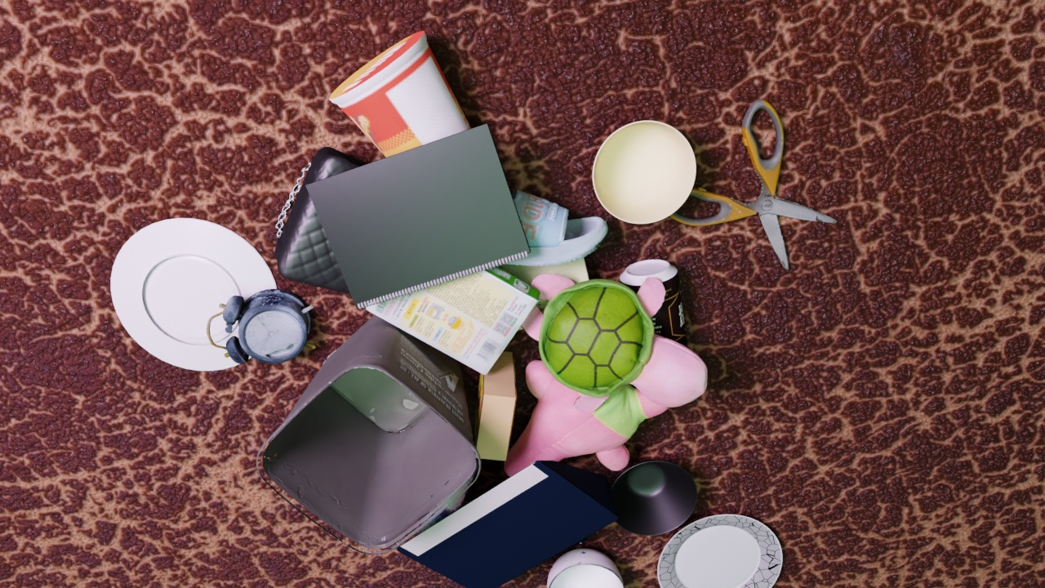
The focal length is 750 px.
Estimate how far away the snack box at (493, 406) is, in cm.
95.8
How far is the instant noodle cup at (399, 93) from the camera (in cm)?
83.1
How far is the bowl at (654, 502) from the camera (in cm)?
105.9
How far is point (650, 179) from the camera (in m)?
0.844
